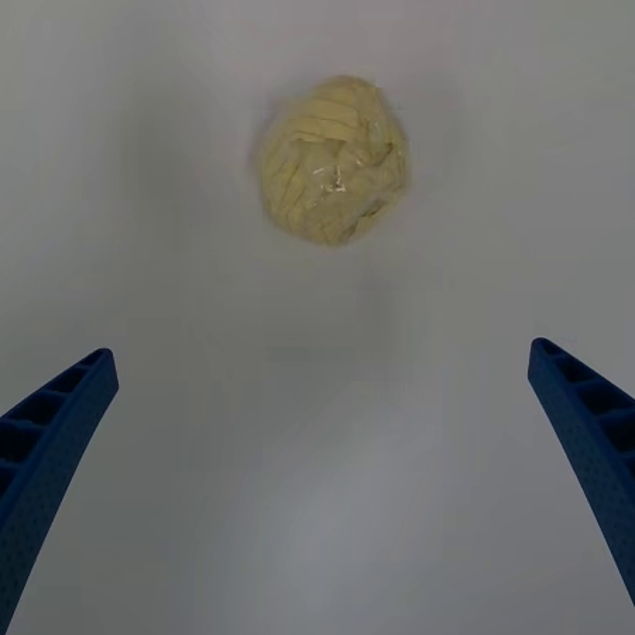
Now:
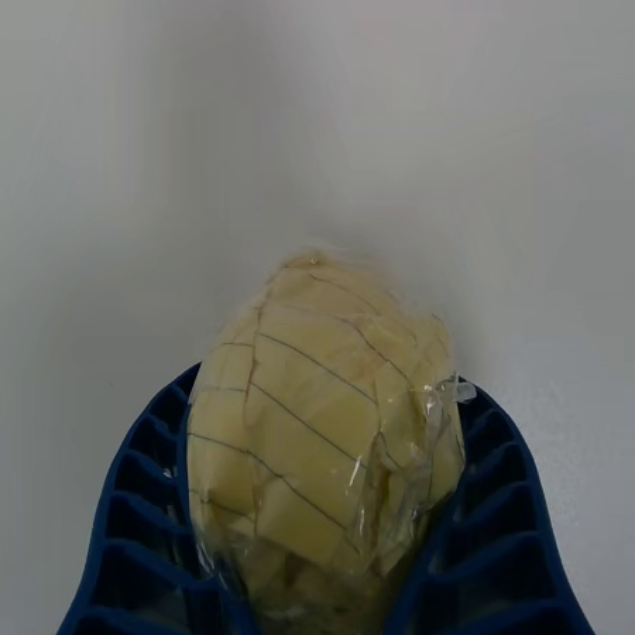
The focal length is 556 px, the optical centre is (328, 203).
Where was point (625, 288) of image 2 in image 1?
[484, 156]
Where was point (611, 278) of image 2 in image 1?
[477, 150]
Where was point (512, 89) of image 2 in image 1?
[435, 46]
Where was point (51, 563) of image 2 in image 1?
[134, 257]
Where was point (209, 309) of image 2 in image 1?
[248, 132]
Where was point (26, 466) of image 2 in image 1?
[124, 202]
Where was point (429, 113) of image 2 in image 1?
[387, 50]
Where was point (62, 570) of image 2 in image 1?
[141, 262]
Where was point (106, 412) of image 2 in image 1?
[178, 179]
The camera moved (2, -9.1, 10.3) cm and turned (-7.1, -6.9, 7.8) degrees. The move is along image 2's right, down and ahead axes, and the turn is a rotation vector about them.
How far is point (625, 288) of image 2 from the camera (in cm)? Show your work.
Match in image 1: (484, 156)
Lens distortion: small
Without the rotation = (484, 156) rotated by (7.1, 6.9, -7.8) degrees = (550, 55)
Shift in y = 55 - 288 = -233 px
Pixels from centre = 55 - 203 = -148 px
Depth = (focal length × move down - pixels from centre × move ahead) / shift = (556 × (-9.1) - (-148) × 10.3) / (-233) = (-5059.6 - (-1524.4)) / (-233) = -3535.2 / (-233) = 15.2 cm
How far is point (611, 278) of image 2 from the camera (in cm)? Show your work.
Match in image 1: (477, 150)
Lens distortion: small
Without the rotation = (477, 150) rotated by (7.1, 6.9, -7.8) degrees = (542, 50)
Shift in y = 50 - 278 = -228 px
Pixels from centre = 50 - 203 = -153 px
Depth = (focal length × move down - pixels from centre × move ahead) / shift = (556 × (-9.1) - (-153) × 10.3) / (-228) = (-5059.6 - (-1575.9)) / (-228) = -3483.7 / (-228) = 15.3 cm
